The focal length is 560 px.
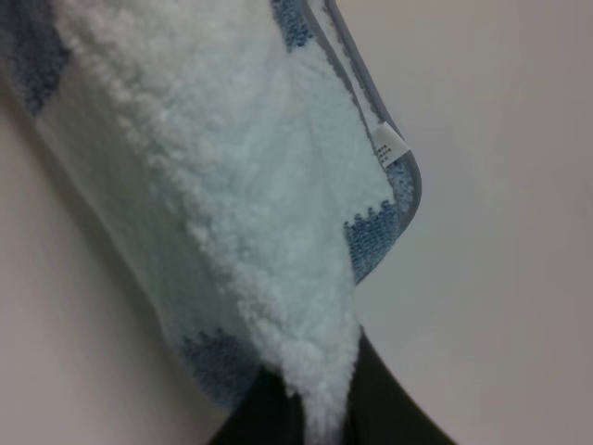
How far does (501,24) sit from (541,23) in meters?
0.031

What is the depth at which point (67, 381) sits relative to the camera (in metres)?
0.264

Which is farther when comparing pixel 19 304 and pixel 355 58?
pixel 355 58

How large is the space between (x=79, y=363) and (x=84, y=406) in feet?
0.070

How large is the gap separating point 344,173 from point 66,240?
5.17 inches

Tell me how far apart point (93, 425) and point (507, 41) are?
312mm

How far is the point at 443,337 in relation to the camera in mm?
343

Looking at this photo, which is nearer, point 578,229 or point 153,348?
point 153,348

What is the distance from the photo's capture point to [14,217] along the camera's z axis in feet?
0.811

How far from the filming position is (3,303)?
24.7 cm

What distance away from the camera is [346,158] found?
27.4cm

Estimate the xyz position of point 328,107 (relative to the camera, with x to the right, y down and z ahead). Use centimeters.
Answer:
(1.4, -5.5, 26.9)

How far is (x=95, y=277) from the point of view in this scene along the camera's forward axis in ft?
0.856

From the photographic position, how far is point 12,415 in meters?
0.258

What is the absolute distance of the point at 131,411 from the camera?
0.277 meters

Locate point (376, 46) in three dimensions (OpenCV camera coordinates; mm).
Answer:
(42, -97, 312)

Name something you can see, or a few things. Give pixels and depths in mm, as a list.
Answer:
- small white label (389, 143): 304 mm
- grey hem (416, 186): 323 mm

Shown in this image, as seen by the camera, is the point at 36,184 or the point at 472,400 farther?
the point at 472,400
